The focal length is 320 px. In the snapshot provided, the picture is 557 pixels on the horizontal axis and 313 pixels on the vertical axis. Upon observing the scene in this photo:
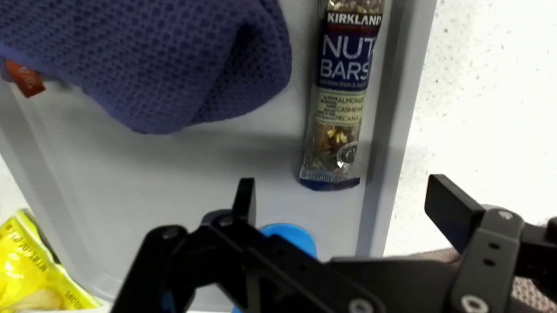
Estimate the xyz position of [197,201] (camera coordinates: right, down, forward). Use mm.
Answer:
(-73, 43, 277)

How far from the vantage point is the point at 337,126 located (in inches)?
8.29

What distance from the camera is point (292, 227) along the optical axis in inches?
11.02

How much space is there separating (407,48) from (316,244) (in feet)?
0.609

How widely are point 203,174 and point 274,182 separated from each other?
0.060 m

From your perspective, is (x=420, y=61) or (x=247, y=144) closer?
(x=420, y=61)

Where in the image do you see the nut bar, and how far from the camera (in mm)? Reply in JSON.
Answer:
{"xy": [339, 102], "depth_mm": 201}

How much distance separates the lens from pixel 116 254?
0.323 metres

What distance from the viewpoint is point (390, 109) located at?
0.211 meters

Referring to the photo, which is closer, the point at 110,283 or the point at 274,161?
the point at 274,161

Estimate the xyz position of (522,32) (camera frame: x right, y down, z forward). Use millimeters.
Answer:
(145, -73, 192)

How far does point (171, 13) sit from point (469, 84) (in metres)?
0.188

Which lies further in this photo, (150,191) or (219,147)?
(150,191)

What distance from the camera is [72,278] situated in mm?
324

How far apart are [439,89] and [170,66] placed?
0.563 ft

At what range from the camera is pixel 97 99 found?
0.169 meters

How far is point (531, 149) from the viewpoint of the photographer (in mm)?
231

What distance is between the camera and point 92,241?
1.034 feet
